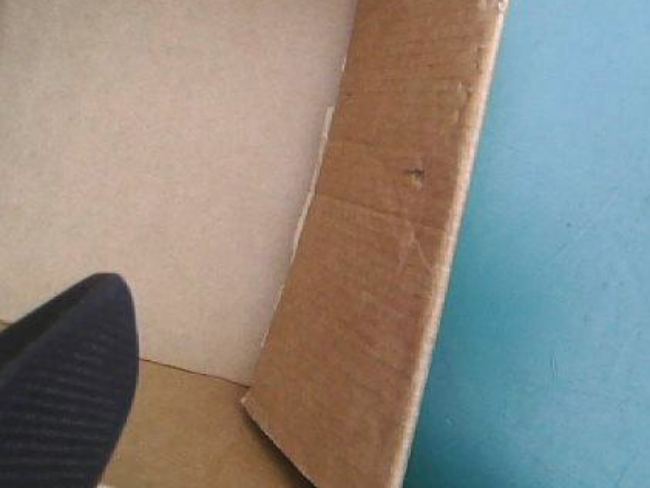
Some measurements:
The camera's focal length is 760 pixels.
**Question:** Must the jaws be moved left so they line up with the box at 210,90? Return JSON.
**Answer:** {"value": true}

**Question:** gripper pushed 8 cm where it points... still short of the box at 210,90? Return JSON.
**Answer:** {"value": true}

